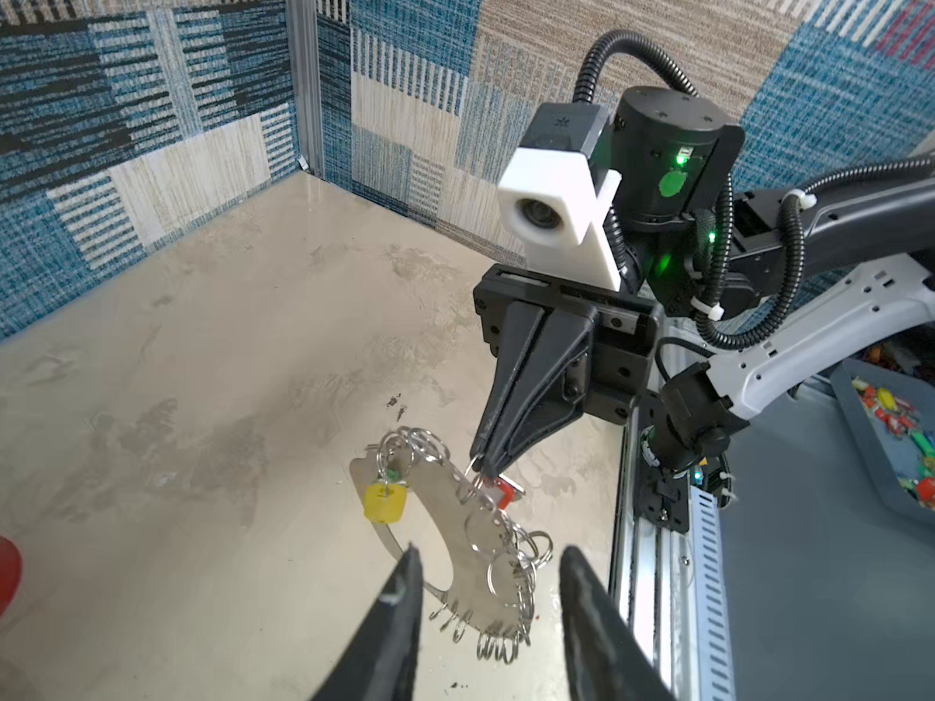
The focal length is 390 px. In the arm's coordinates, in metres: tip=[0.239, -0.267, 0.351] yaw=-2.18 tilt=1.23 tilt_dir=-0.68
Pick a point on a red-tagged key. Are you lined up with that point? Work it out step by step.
Red-tagged key: at (505, 491)
Where the gripper would land, going straight down: (401, 690)
Error right in the picture ≈ 0.025 m
Error up in the picture ≈ 0.052 m
Picture right, in the arm's axes = (cos(yaw), sin(yaw)) = (cos(-2.18), sin(-2.18)) = (-0.572, -0.820)
Picture up, in the arm's axes = (-sin(yaw), cos(yaw)) = (0.820, -0.572)
Move = error right × picture right + error up × picture up = 0.025 × (-0.572, -0.820) + 0.052 × (0.820, -0.572) = (0.028, -0.050) m
New position = tip + move = (0.239, -0.267) + (0.028, -0.050) = (0.267, -0.317) m
Distance to move = √(0.028² + (-0.050)²) = 0.057 m
Lined up (within 0.02 m)? 0.057 ≥ 0.02, so no
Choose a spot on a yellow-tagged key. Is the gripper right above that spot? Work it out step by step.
Yellow-tagged key: at (385, 503)
Where the gripper would land, going straight down: (401, 690)
Error right in the picture ≈ -0.030 m
Error up in the picture ≈ 0.061 m
Picture right, in the arm's axes = (cos(yaw), sin(yaw)) = (cos(-2.18), sin(-2.18)) = (-0.572, -0.820)
Picture up, in the arm's axes = (-sin(yaw), cos(yaw)) = (0.820, -0.572)
Move = error right × picture right + error up × picture up = -0.030 × (-0.572, -0.820) + 0.061 × (0.820, -0.572) = (0.067, -0.010) m
New position = tip + move = (0.239, -0.267) + (0.067, -0.010) = (0.306, -0.277) m
Distance to move = √(0.067² + (-0.010)²) = 0.068 m
Lined up (within 0.02 m)? 0.068 ≥ 0.02, so no
